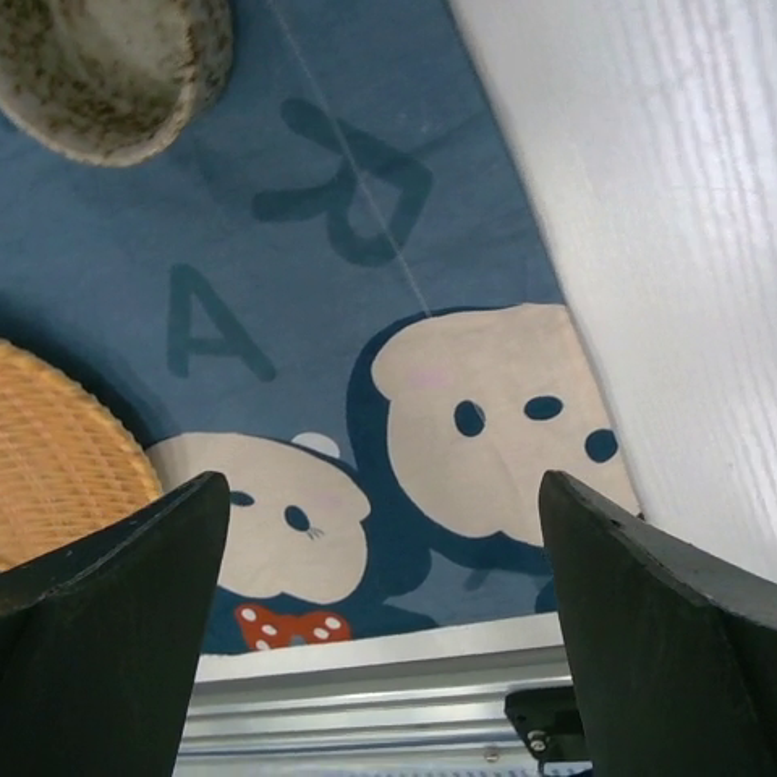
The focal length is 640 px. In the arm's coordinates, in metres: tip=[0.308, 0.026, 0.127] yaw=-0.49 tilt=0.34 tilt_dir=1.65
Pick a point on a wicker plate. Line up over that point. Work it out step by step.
Wicker plate: pixel (4, 460)
Spot straight below the gripper: (441, 290)
Error right in the picture ≈ -0.230 m
Error up in the picture ≈ -0.121 m
Picture right, in the arm's axes = (cos(yaw), sin(yaw)) = (cos(-0.49), sin(-0.49)) = (0.882, -0.471)
Picture up, in the arm's axes = (-sin(yaw), cos(yaw)) = (0.471, 0.882)
Move = error right × picture right + error up × picture up = -0.230 × (0.882, -0.471) + (-0.121) × (0.471, 0.882) = (-0.260, 0.002) m
New position = tip + move = (0.308, 0.026) + (-0.260, 0.002) = (0.048, 0.028) m
Length of the move = √((-0.260)² + 0.002²) = 0.260 m
Lined up to begin with (within 0.02 m)? 0.260 ≥ 0.02, so no
